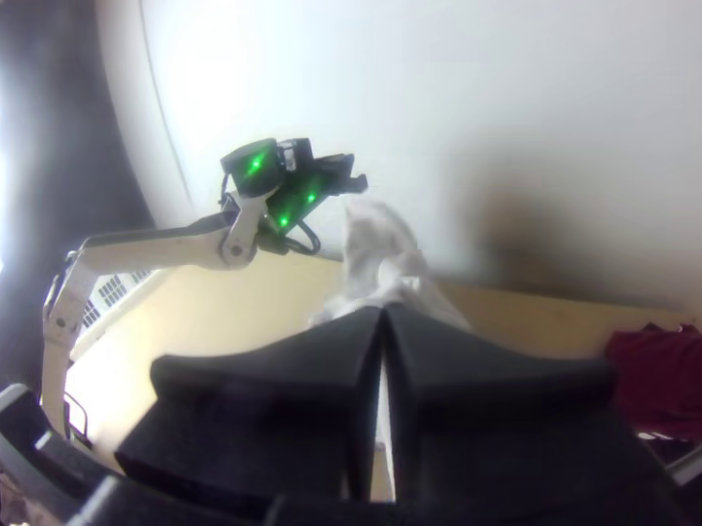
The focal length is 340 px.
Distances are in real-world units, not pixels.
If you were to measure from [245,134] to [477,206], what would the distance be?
2.040 feet

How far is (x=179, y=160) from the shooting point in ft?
3.572

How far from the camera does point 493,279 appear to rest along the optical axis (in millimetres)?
681

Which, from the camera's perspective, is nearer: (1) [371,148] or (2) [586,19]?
(2) [586,19]

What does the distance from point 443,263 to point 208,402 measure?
28.45 inches

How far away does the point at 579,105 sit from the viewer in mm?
390

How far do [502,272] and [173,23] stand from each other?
1166 mm

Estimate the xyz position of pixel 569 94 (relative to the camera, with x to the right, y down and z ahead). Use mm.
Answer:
(337, -255, 389)

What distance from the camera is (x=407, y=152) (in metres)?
0.612

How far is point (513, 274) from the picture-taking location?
2.125 ft

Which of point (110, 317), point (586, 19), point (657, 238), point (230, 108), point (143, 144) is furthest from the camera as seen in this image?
point (143, 144)

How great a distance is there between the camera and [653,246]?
0.442 metres

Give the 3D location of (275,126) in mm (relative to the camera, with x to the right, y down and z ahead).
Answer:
(-189, -325, 748)

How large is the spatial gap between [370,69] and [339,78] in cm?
7.2

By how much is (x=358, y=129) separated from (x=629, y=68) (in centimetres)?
52.2

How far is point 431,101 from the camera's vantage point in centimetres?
52.5

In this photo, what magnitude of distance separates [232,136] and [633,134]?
3.093 ft

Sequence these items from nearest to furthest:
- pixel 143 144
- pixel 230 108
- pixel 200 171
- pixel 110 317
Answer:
pixel 110 317 < pixel 230 108 < pixel 200 171 < pixel 143 144

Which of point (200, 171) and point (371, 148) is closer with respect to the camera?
point (371, 148)

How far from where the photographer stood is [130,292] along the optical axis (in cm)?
75.0

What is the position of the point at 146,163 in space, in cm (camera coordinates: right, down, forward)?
(-95.1, -42.0, 128.1)

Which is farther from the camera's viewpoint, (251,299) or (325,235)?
(325,235)

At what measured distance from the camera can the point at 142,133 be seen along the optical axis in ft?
3.824
